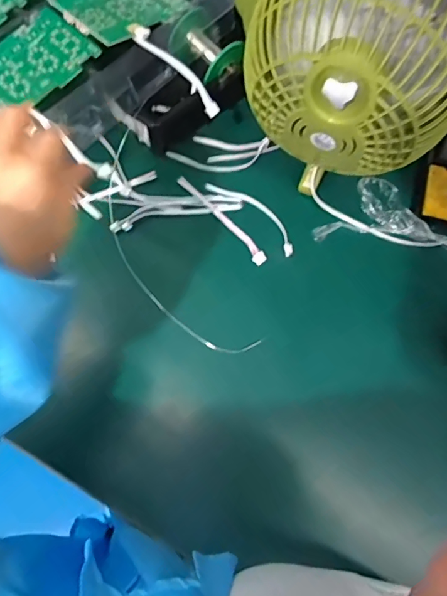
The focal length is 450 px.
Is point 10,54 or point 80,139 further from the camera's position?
point 80,139

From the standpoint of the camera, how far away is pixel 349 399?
1.549ft

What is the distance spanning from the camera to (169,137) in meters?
0.55

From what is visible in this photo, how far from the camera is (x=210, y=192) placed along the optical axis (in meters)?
0.51

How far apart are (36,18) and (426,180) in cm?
44.0

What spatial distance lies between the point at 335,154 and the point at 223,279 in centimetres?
16.7

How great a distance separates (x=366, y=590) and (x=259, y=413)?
20.0 centimetres

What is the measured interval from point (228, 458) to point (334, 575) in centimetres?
16.5

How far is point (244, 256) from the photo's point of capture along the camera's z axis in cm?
49.4

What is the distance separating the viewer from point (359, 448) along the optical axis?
0.46 m

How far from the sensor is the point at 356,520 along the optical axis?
431 millimetres

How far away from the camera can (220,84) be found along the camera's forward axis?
1.643 ft

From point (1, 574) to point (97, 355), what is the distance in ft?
0.64

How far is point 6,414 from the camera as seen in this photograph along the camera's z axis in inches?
10.80

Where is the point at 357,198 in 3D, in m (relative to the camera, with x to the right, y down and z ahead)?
(0.153, -0.113, 0.514)

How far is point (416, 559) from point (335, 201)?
0.36 metres

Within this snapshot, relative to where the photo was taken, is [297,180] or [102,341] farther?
[297,180]

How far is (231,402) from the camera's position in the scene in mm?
463

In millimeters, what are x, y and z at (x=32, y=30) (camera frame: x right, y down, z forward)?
(-186, -261, 439)

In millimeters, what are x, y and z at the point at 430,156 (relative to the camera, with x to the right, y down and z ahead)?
(237, -162, 515)

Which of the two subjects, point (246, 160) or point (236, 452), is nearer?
point (236, 452)
